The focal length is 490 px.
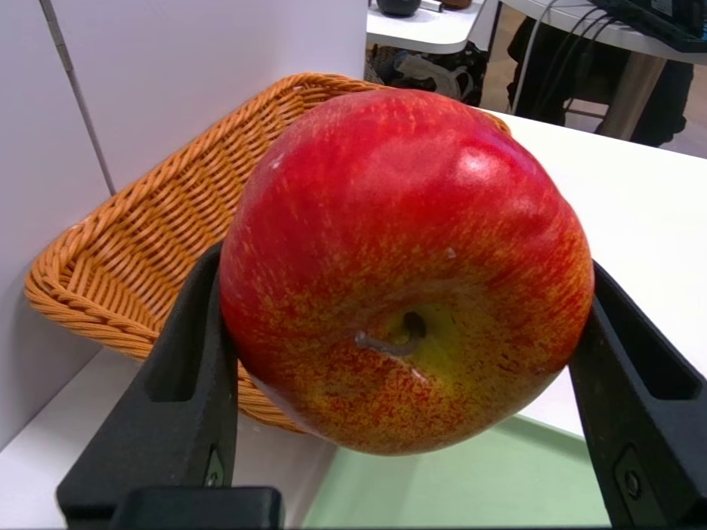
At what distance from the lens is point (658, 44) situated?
720mm

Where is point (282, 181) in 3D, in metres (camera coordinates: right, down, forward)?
(-0.012, -0.014, 0.082)

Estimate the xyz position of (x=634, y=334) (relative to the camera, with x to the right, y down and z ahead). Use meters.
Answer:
(0.055, 0.013, 0.093)

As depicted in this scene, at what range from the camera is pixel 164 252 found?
0.31 meters

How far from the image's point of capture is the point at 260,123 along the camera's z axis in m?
0.38

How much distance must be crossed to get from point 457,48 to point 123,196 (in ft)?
1.99

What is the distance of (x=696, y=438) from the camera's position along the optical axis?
71 mm

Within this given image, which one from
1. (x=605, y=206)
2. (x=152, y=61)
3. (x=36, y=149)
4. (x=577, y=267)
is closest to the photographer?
(x=577, y=267)

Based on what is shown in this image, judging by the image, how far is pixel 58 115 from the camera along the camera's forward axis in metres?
0.24

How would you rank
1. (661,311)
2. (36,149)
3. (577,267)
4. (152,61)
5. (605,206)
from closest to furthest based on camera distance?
(577,267) → (36,149) → (152,61) → (661,311) → (605,206)

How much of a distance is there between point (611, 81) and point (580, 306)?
1.21 meters

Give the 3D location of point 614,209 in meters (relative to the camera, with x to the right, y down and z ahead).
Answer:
(0.238, -0.050, 0.438)

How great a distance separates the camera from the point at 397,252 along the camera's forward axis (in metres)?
0.08

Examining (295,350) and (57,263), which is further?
(57,263)

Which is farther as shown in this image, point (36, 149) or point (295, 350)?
point (36, 149)

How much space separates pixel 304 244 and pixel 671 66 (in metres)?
1.29

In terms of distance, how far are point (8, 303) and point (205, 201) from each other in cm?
13.3

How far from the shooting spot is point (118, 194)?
286 mm

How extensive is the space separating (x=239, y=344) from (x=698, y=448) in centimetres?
7.8

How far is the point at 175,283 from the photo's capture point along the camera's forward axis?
0.32 m

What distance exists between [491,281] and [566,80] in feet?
3.03

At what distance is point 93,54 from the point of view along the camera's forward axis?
244 millimetres
